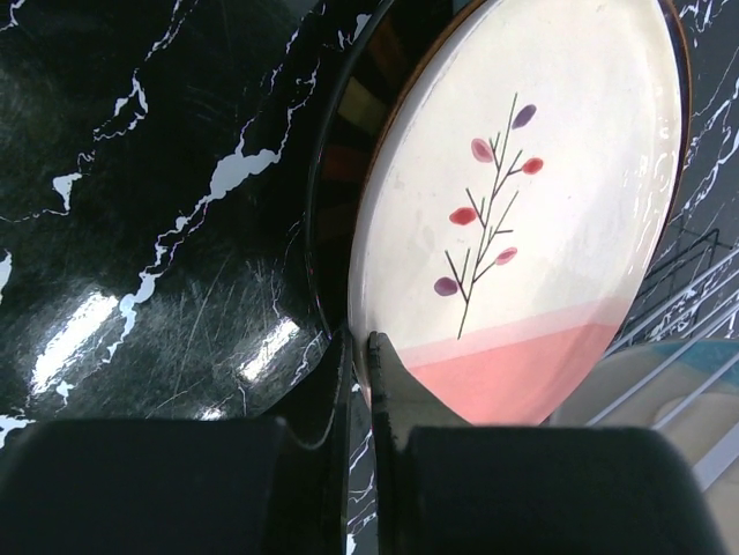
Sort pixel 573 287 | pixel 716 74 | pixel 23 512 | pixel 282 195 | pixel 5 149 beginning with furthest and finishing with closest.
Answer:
pixel 716 74 > pixel 573 287 > pixel 282 195 > pixel 5 149 > pixel 23 512

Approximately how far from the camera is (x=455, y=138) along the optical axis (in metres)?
0.14

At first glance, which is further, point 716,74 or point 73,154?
point 716,74

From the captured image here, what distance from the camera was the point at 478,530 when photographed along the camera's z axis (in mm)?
39

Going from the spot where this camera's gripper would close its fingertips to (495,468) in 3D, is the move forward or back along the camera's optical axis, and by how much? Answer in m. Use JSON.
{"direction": "back", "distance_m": 0.109}

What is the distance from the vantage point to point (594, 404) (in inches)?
11.70

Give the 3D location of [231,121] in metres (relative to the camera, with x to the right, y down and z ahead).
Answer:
(-0.048, -0.055, 0.153)

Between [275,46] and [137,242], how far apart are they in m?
0.08

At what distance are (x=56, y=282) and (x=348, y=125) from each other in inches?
4.21

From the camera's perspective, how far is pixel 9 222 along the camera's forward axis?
131 millimetres

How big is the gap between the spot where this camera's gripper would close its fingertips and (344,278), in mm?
26

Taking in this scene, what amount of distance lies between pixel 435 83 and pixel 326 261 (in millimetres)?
67

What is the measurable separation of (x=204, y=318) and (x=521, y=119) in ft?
0.45

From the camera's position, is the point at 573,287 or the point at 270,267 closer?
the point at 270,267

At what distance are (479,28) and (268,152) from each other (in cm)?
8.1

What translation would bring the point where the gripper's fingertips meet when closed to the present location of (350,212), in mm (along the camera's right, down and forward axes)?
(-5, -44, 9)

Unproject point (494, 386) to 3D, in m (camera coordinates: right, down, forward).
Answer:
(0.059, 0.050, 0.215)

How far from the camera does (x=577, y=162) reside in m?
0.18

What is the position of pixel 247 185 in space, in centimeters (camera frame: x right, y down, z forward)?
(-4.5, -3.5, 16.4)

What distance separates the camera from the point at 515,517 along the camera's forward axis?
0.04m

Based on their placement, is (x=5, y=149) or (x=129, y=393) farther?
(x=129, y=393)

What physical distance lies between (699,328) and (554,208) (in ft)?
1.32

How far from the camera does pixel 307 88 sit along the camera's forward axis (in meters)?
0.16

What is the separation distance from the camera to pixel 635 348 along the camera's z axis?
13.13 inches

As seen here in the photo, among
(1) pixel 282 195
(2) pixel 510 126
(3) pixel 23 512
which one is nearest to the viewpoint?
(3) pixel 23 512

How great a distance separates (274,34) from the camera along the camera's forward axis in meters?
0.15

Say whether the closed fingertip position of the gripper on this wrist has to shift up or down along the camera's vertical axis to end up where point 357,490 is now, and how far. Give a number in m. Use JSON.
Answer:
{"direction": "down", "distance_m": 0.105}
